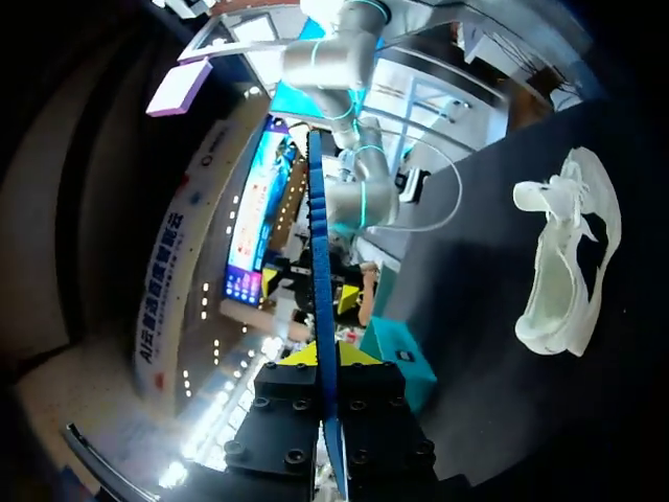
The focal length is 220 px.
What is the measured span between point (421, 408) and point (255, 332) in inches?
286.28

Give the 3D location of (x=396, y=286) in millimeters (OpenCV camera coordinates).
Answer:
(308, 144, 1033)

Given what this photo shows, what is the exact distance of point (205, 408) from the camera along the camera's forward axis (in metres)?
4.588

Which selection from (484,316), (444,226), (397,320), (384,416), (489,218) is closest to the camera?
(384,416)

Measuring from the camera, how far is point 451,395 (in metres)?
0.368

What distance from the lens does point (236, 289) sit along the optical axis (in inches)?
270.89

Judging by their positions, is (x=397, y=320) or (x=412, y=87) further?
(x=412, y=87)

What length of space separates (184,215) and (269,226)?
2688 millimetres

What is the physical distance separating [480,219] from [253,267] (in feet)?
23.173

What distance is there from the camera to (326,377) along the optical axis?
0.254 ft

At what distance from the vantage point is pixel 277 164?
6.220 m

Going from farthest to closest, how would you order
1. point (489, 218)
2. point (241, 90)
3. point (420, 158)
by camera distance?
1. point (241, 90)
2. point (420, 158)
3. point (489, 218)

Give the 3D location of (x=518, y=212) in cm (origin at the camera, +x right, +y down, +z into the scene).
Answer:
(37.7, -8.8, 32.4)

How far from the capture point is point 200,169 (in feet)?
15.649

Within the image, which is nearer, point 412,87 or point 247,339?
point 412,87

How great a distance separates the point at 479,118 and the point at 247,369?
26.615 feet

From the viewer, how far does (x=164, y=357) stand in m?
4.365

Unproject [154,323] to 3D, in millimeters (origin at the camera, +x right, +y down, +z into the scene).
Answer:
(-4944, 1866, 4434)

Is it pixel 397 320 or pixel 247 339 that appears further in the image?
pixel 247 339

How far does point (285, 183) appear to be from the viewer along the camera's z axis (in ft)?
21.048

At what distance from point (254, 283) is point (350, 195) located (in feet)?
23.113

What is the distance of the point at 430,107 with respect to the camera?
246.5 centimetres

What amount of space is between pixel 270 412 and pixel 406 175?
3.575 m
